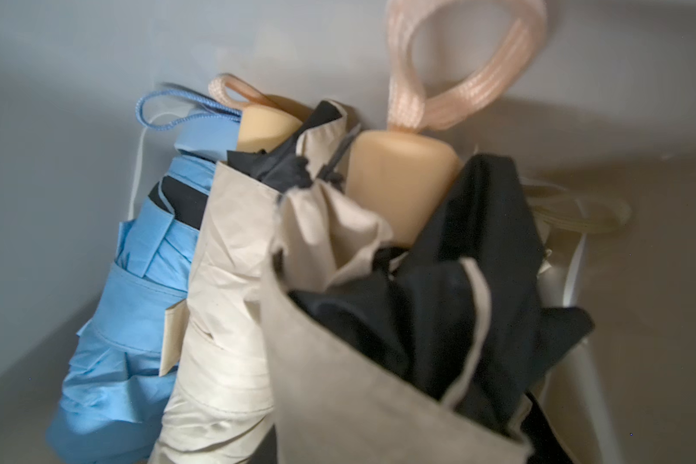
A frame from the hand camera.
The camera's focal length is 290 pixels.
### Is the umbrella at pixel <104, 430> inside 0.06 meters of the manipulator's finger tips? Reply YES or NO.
NO

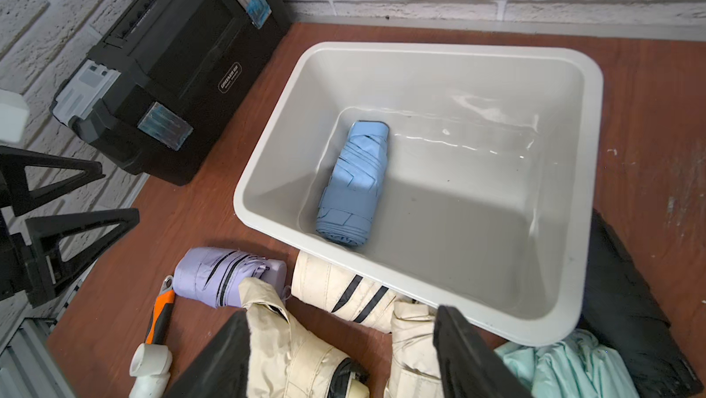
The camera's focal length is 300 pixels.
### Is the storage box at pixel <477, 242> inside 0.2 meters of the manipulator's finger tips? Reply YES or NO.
NO

